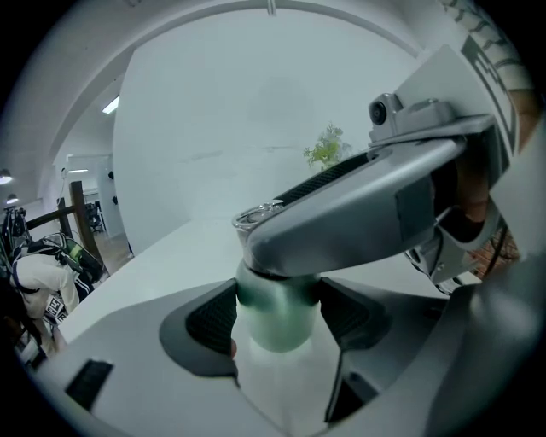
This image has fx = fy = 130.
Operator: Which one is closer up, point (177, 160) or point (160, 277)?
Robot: Point (160, 277)
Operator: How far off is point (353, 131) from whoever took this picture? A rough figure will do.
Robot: 486 millimeters
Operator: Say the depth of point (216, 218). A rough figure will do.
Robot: 553 millimeters
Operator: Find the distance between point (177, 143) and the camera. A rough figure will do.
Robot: 463 millimeters
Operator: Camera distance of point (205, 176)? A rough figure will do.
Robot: 515 millimeters
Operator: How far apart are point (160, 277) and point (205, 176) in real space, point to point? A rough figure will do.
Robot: 447 millimeters
